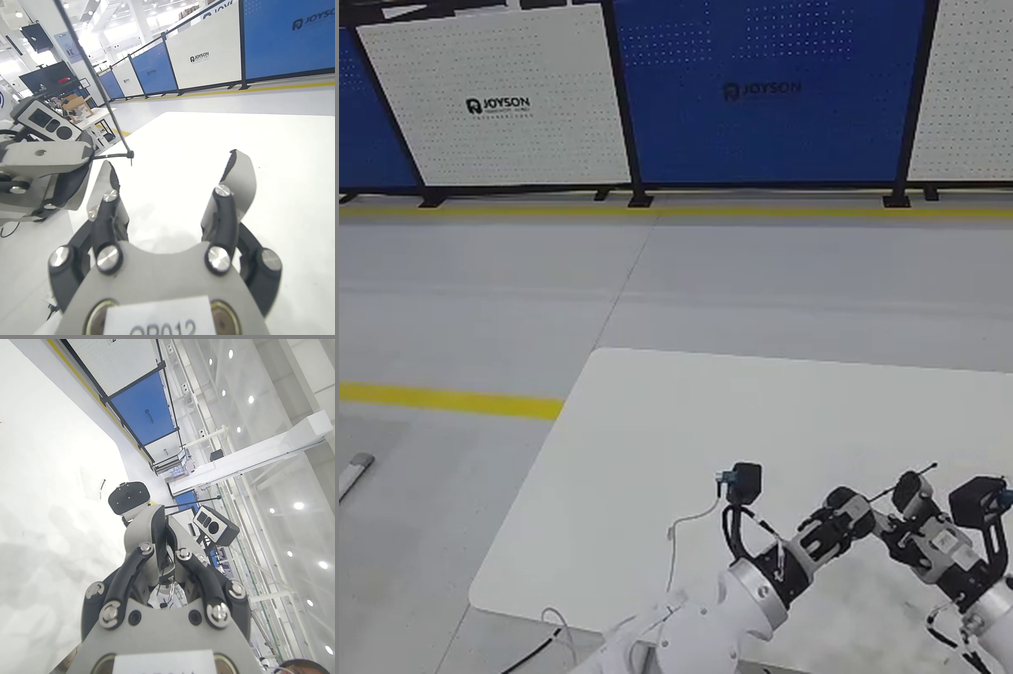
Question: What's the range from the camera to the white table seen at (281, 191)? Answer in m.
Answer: Approx. 0.24 m.

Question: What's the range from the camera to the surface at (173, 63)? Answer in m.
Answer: Approx. 2.73 m.

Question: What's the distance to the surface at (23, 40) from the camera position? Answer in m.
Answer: Approx. 3.31 m.

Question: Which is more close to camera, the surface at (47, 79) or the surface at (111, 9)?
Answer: The surface at (47, 79).

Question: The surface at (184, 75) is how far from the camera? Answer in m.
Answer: Approx. 2.76 m.

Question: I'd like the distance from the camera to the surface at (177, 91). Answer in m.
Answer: Approx. 3.14 m.

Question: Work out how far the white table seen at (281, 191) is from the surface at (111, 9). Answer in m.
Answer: Approx. 6.04 m.

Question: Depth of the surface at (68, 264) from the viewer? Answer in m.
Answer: Approx. 0.07 m.

